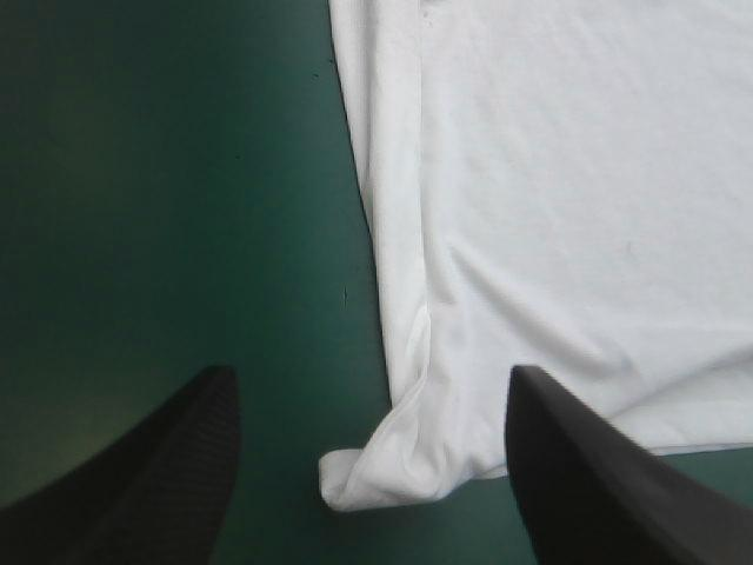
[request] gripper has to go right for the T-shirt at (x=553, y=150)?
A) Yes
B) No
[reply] A)
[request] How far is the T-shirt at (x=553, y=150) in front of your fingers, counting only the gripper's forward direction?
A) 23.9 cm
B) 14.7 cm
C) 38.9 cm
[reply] A)
